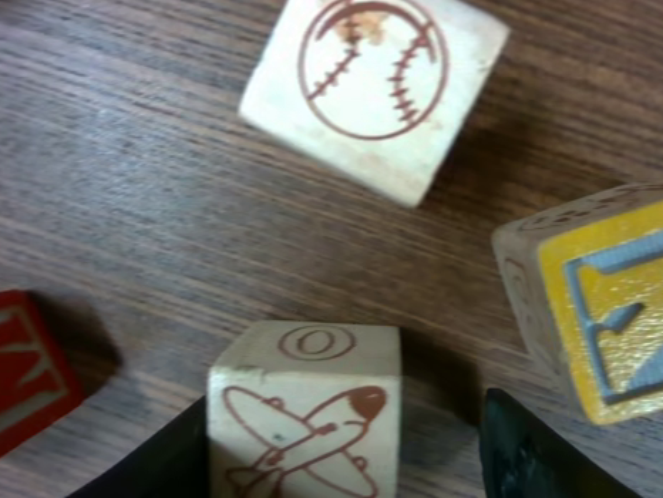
how far left or right do the fingers have to go to be in line with the baseball cube located at column 376, row 71
0.1 in right.
The gripper tips — how far from the airplane cube located at column 308, row 414?
Options: 1.8 in | 0.6 in | 1.0 in | 3.3 in
1.0 in
